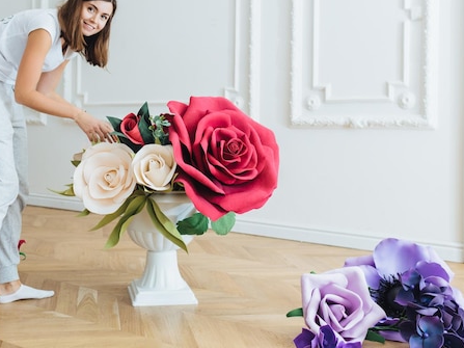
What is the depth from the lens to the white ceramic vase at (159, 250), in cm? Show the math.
Edges: (160, 193), (162, 306)
Real size parallel to the image plane ≈ 34.3 cm
Size in the image = √((162 - 160)² + (306 - 193)²) = 113 px
Focal length ≈ 570 px
Distance from the camera = focal length × real size / size in the image = 570 × 34.3 / 113 = 173.0 cm
